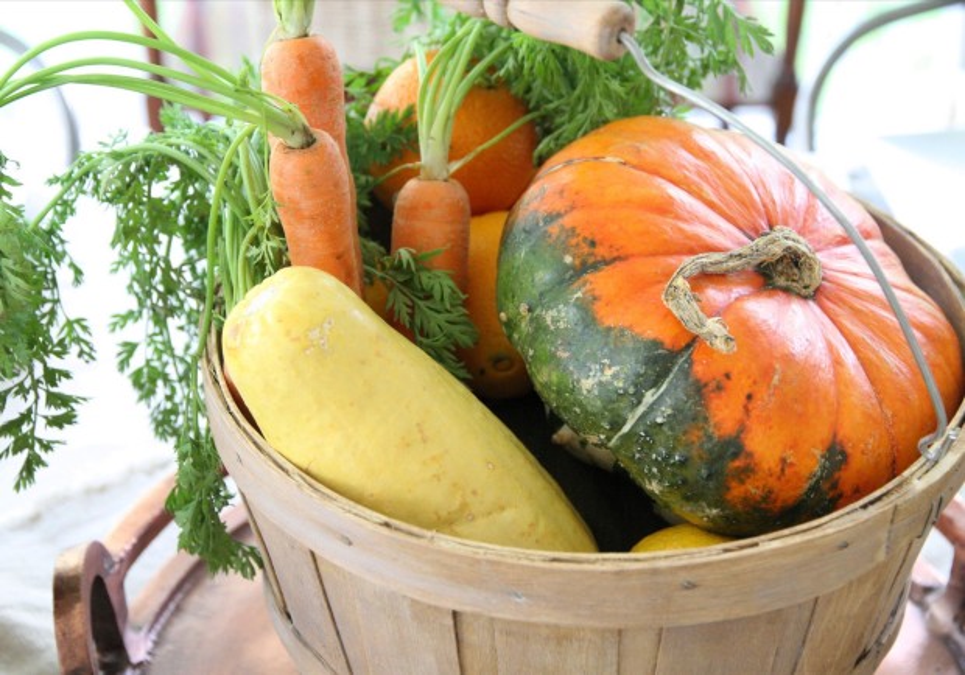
What's the distance between the yellow squash at (385, 417) and the round orange vegetable at (469, 134)?
20.4 centimetres
Can you tell me whether the orange pumpkin at (782, 325) or the round orange vegetable at (469, 134) is closer to the camera?
the orange pumpkin
Let's figure out how wide the orange pumpkin at (782, 325) is.
18.3 centimetres
Jaw opening for the round orange vegetable at (469, 134)?
8.6 centimetres
distance from camera to the yellow squash at (385, 417)?
61.4 centimetres
